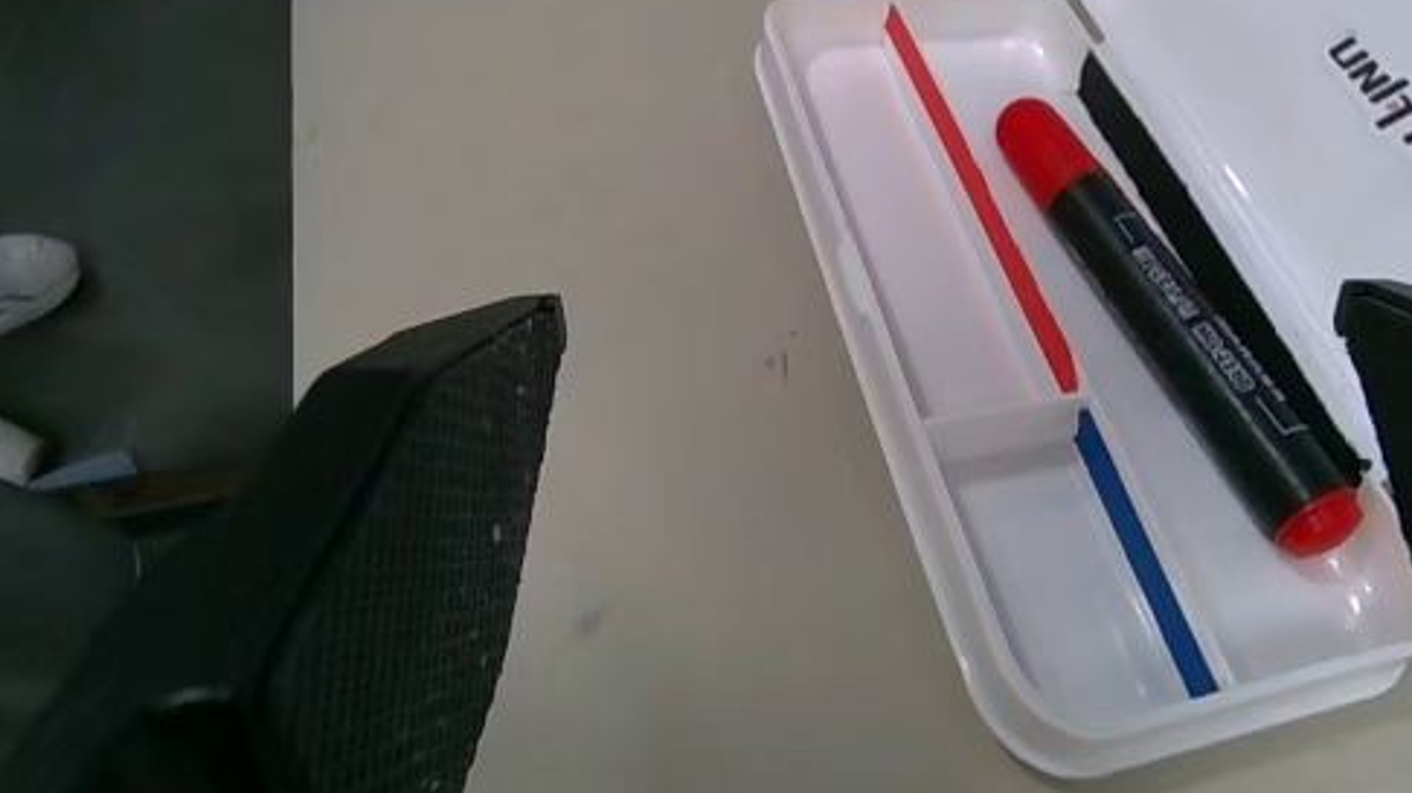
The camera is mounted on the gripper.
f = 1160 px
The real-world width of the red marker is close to 1.7 cm.
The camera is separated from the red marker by 21.4 cm.
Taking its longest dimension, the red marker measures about 12.1 cm.
